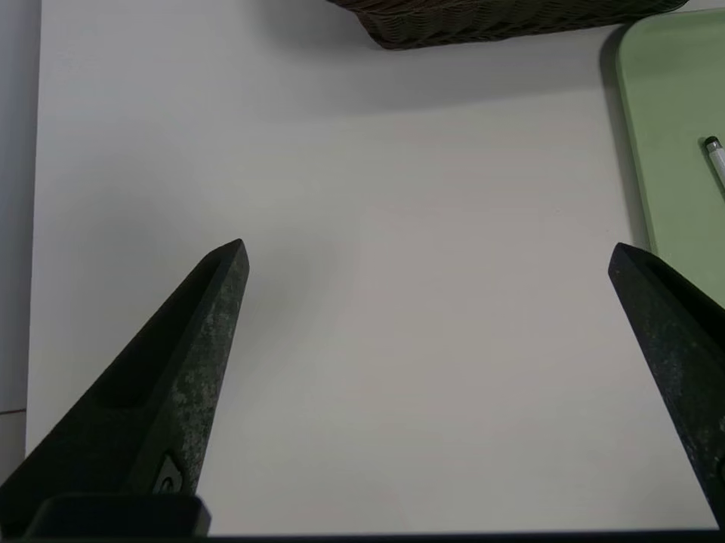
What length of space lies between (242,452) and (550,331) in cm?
21.5

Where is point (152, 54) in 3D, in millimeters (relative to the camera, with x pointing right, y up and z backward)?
(-161, 167, -384)

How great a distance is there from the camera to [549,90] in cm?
34.5

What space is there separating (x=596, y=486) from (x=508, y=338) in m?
0.105

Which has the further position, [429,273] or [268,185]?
[268,185]

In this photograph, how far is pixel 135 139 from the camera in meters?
0.371

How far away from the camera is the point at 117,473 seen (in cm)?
6.5

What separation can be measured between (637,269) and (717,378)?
0.110 ft

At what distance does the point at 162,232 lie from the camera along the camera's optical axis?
0.354 meters

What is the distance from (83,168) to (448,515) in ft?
1.157

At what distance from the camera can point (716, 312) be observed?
90mm

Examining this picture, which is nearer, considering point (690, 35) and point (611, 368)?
point (611, 368)

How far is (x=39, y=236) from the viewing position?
36.4 centimetres

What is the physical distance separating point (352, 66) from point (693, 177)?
0.255 metres

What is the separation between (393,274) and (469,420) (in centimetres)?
10.7

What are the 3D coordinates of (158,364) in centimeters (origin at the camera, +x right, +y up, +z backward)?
(-3.4, -1.6, -8.3)

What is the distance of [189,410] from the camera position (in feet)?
0.280

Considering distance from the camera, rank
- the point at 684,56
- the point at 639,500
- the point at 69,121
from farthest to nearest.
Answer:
the point at 69,121 → the point at 684,56 → the point at 639,500

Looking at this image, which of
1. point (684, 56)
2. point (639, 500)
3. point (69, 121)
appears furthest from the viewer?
point (69, 121)

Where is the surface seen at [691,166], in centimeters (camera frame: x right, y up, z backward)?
(22.8, 7.3, -32.1)

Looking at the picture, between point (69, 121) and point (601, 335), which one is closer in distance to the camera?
point (601, 335)

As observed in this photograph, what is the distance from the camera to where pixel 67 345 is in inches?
13.59

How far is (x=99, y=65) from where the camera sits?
387 mm
